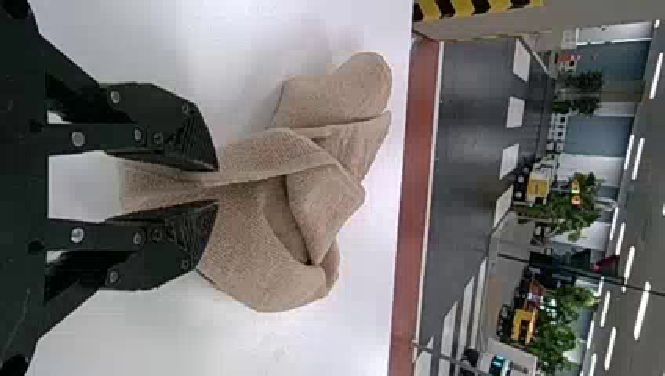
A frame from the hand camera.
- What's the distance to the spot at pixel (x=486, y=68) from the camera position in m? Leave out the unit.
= 4.25
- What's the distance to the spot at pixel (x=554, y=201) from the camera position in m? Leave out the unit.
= 8.10
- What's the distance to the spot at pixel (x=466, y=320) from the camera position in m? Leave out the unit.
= 5.48
